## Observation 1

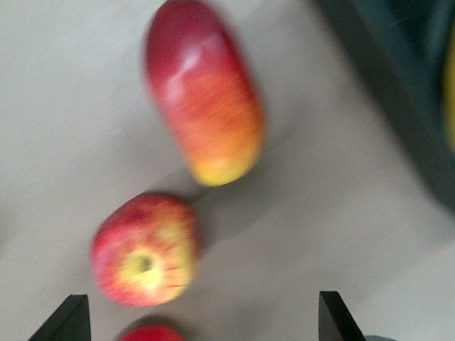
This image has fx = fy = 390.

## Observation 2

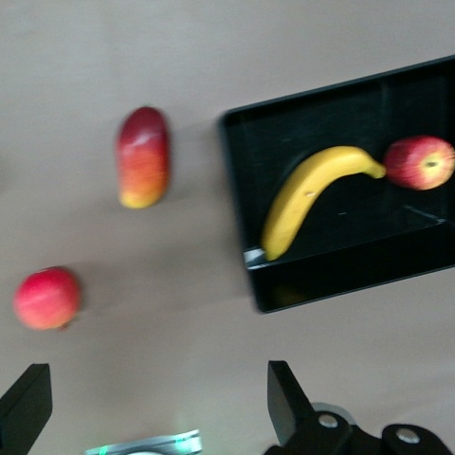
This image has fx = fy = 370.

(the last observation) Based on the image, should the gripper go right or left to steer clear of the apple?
Left

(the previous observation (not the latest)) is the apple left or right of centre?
Left

